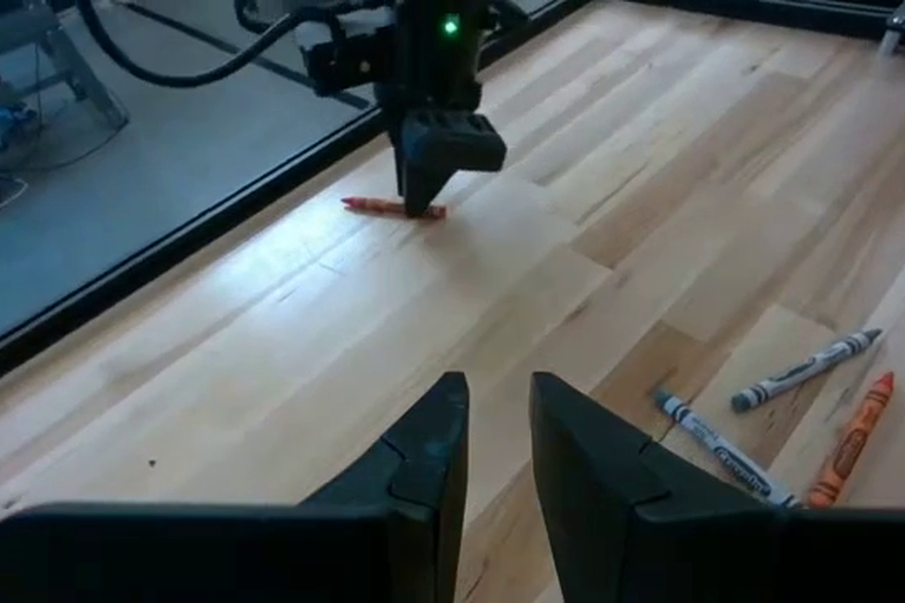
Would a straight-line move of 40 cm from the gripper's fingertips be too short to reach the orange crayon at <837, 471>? Nope
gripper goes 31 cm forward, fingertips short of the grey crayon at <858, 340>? Nope
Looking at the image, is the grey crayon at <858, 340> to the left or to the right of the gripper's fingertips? right
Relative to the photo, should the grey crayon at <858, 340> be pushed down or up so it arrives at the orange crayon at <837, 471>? down
